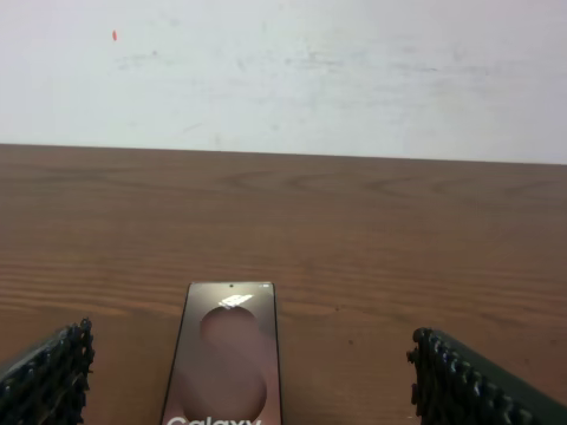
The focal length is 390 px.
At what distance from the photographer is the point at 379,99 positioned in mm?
585

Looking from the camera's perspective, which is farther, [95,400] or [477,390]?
[95,400]

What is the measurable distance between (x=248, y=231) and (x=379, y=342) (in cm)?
18.3

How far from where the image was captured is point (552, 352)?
317 millimetres

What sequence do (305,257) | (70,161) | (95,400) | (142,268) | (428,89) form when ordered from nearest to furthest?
(95,400) → (142,268) → (305,257) → (70,161) → (428,89)

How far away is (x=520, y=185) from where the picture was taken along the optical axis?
1.917 ft

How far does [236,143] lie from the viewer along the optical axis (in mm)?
599

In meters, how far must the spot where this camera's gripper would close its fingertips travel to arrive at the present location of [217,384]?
0.195

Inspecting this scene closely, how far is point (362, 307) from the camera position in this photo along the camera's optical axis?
0.342 m

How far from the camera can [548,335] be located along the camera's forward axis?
13.05 inches

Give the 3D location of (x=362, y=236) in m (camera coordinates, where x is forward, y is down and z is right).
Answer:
(0.434, 0.027, 0.087)

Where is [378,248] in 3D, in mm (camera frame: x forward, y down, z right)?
(419, 39, 101)

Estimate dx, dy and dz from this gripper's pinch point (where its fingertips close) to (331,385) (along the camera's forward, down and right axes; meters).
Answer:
(0.178, 0.089, 0.040)

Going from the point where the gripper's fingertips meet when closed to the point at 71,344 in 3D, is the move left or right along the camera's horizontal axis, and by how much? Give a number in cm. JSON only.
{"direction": "left", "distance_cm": 4.1}

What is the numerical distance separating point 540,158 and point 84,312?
28.32 inches

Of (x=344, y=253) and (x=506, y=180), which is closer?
(x=344, y=253)

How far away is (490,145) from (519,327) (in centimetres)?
39.9

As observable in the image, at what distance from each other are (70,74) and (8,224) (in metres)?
0.248

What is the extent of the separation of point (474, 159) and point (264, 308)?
49.8 centimetres

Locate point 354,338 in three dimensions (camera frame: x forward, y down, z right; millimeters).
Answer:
(312, 101, 57)

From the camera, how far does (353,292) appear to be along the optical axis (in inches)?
14.08

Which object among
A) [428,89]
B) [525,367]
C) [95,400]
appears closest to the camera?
[95,400]

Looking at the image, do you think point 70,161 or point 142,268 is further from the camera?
point 70,161

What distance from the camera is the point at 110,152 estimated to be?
57.3cm

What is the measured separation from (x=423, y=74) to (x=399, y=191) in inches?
7.24

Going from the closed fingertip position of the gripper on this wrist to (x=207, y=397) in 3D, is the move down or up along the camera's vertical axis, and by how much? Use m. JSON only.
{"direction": "down", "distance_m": 0.092}

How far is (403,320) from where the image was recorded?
0.333 metres
